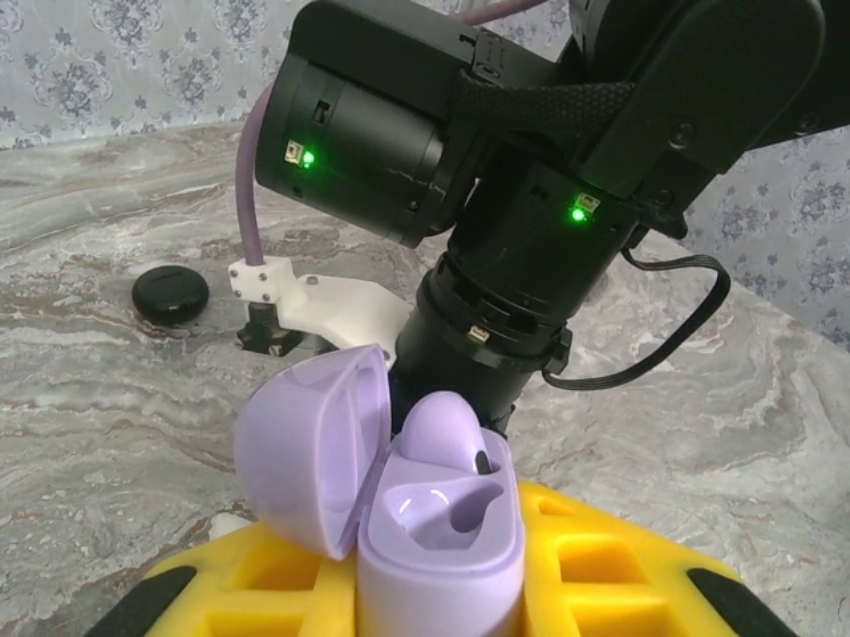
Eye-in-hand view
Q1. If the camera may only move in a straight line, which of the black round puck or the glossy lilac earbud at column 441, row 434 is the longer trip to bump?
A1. The black round puck.

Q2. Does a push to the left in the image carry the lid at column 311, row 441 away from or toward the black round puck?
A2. Toward.

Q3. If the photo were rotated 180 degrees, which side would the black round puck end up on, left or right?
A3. Right.

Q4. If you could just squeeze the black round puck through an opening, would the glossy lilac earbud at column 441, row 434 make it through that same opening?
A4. Yes.

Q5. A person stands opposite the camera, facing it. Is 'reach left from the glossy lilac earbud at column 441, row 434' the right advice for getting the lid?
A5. No.

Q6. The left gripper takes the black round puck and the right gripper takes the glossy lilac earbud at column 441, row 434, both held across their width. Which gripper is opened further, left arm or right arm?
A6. Left arm.

